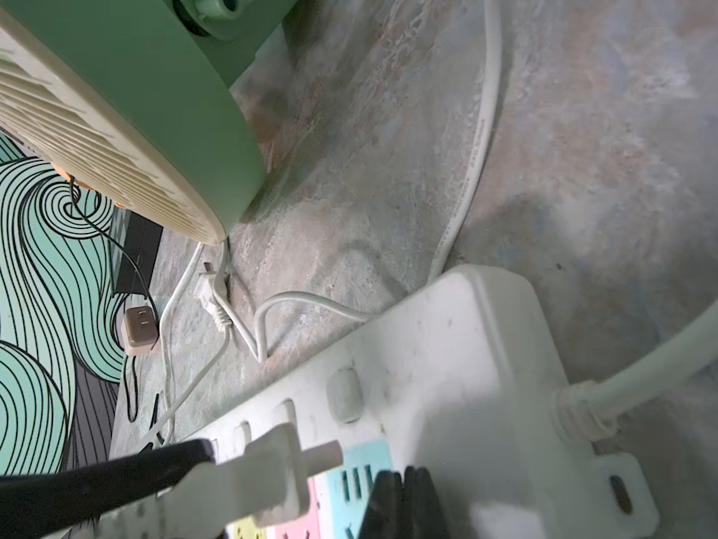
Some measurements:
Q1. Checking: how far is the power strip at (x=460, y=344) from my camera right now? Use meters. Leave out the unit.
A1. 0.09

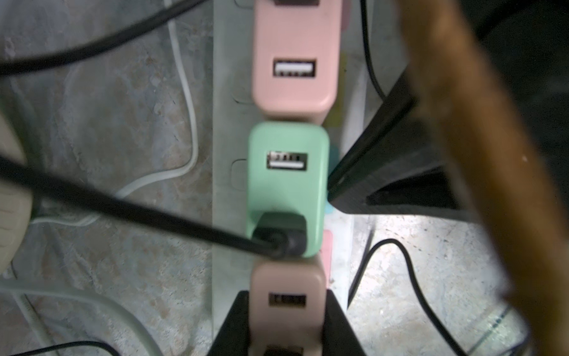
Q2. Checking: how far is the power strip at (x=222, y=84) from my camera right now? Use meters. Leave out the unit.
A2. 0.11

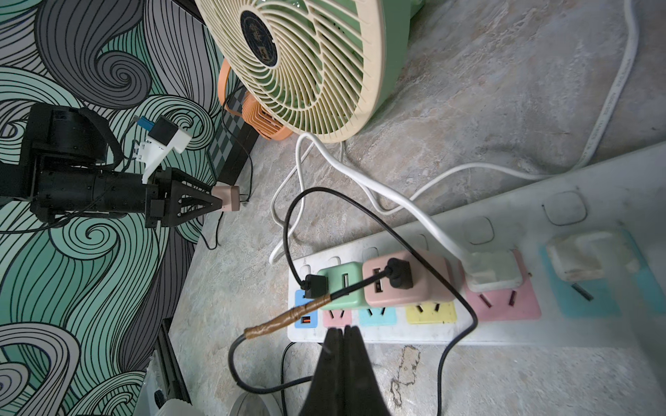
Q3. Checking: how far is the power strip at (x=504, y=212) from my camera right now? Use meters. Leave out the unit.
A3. 0.15

